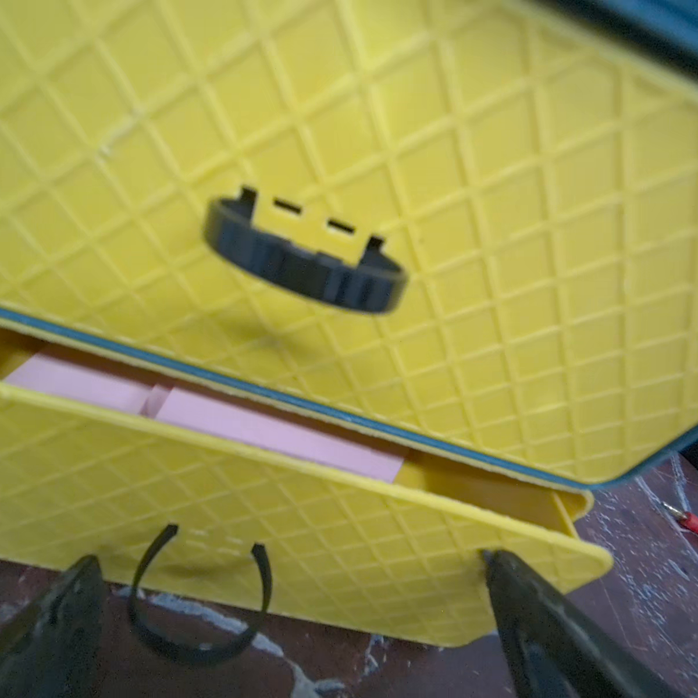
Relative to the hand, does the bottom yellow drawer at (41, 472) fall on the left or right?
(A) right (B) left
(B)

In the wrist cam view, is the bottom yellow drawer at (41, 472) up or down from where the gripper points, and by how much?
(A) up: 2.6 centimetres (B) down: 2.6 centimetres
(A)

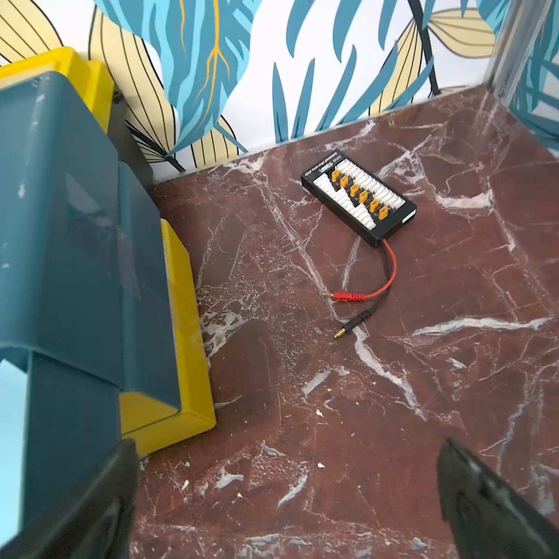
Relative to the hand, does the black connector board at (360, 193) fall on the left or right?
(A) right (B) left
(A)

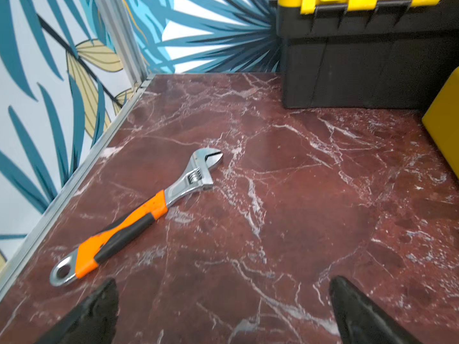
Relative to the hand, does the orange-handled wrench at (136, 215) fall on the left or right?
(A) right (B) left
(B)

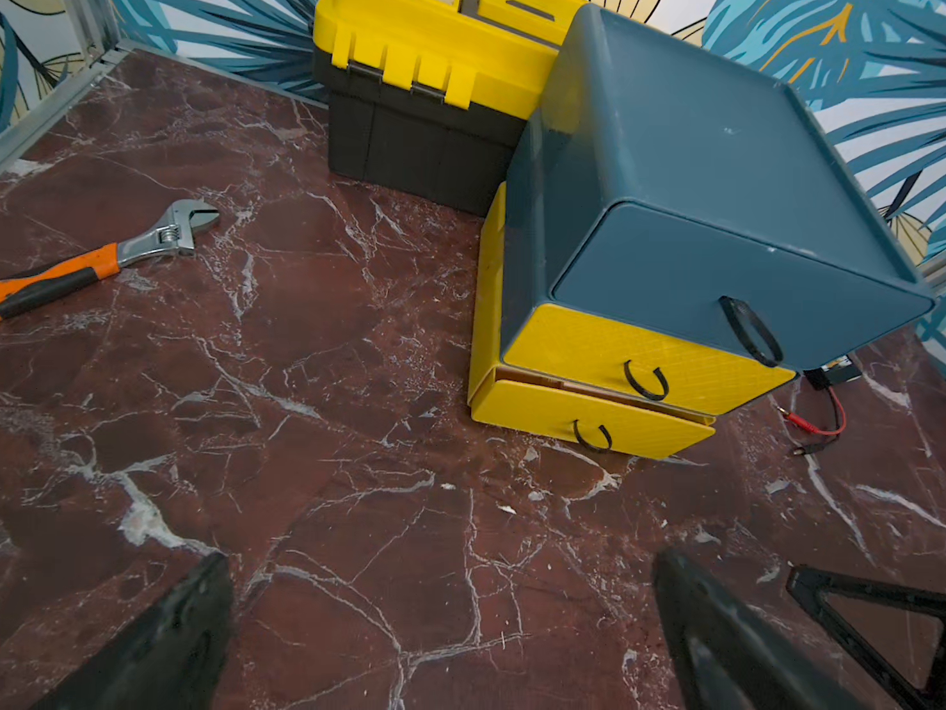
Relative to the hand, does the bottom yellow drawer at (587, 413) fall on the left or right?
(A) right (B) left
(A)

